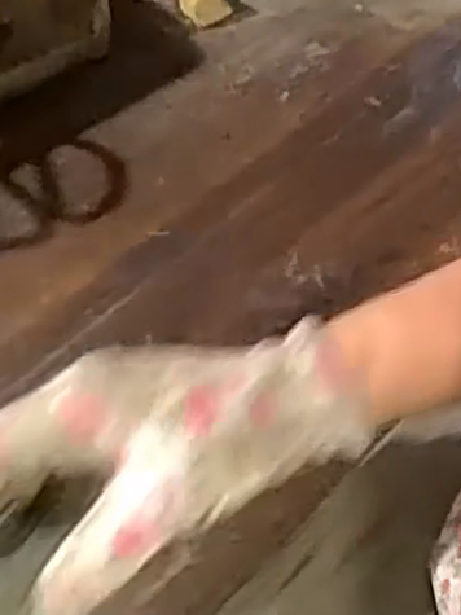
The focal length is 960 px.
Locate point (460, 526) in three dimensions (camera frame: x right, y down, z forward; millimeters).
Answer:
(87, 82, 370)

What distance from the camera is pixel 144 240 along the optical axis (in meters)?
0.625

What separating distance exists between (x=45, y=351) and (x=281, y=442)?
0.273 meters

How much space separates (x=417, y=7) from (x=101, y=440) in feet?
1.859

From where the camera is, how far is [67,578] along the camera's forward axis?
325 mm

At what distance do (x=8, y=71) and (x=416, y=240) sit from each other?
313 millimetres

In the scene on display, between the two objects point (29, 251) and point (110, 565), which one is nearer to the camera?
point (110, 565)

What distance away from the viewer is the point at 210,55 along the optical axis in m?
0.767

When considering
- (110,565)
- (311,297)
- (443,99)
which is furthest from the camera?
(443,99)

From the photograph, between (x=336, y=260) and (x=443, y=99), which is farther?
(x=443, y=99)

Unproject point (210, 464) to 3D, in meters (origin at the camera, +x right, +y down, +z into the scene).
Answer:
(-0.006, 0.051, 0.327)

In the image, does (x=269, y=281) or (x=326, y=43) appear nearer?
(x=269, y=281)

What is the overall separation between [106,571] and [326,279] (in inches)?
11.99

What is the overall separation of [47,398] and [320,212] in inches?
12.64

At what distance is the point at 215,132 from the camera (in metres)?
0.694

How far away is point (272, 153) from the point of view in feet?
2.218

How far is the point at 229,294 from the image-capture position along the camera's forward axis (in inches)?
23.11

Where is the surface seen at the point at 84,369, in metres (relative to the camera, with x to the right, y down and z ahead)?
(-0.051, 0.021, 0.351)

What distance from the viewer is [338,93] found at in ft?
2.345

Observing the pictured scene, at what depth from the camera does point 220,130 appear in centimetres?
69.5

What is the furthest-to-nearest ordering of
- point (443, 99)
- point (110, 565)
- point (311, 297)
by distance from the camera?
point (443, 99) > point (311, 297) > point (110, 565)

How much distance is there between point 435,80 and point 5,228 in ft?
1.094

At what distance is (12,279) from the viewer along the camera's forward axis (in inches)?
24.16
